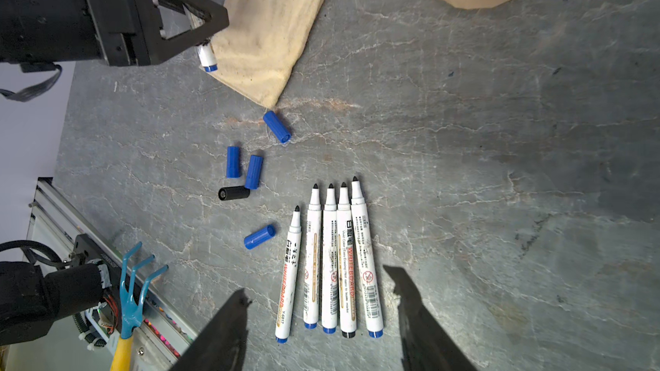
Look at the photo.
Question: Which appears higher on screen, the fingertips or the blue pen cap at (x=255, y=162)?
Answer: the blue pen cap at (x=255, y=162)

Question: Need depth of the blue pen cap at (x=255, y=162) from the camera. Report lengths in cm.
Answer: about 27.9 cm

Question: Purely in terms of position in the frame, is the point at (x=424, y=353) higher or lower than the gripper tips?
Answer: lower

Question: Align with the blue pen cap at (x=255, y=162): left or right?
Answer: left

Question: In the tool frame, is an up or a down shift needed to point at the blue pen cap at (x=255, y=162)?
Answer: down

